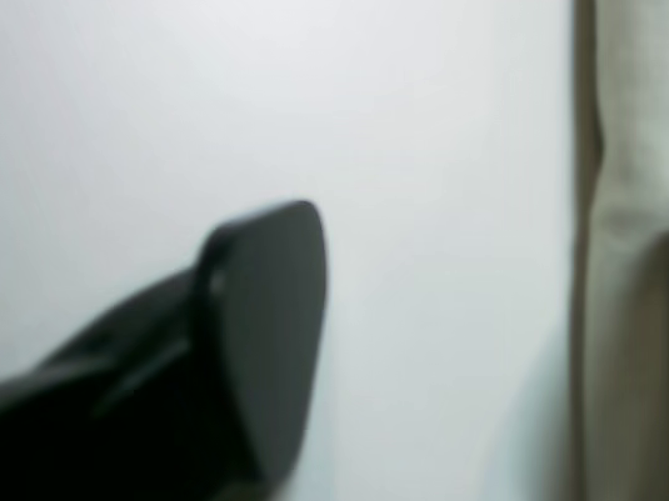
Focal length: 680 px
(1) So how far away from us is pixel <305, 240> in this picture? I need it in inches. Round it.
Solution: about 4 inches
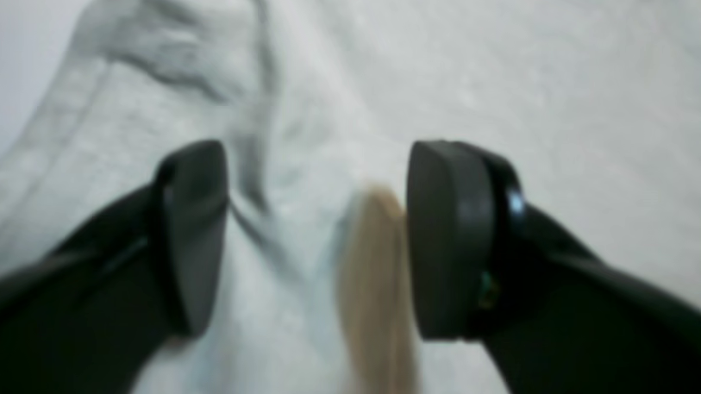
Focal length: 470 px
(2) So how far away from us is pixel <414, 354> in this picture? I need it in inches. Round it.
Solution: about 5 inches
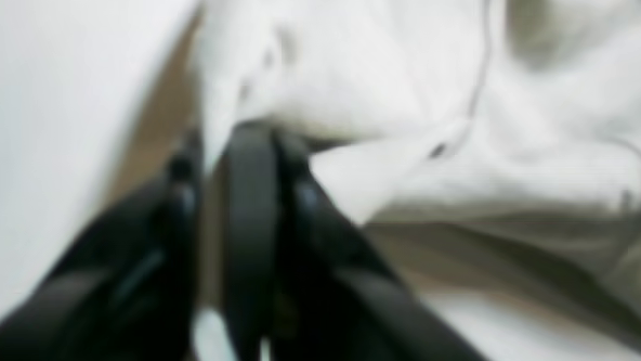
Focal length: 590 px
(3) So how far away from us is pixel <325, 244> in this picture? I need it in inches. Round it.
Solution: about 3 inches
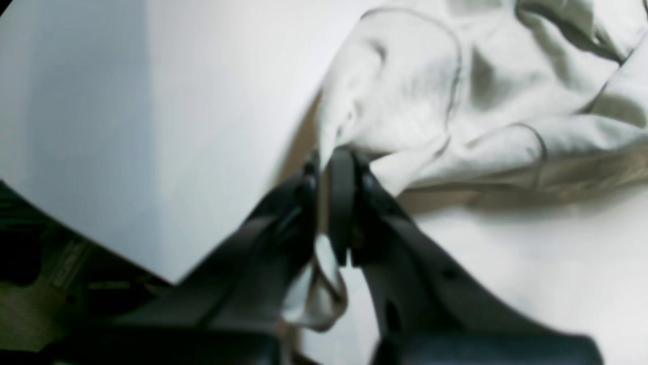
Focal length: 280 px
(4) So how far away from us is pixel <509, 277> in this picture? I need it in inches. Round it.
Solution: about 7 inches
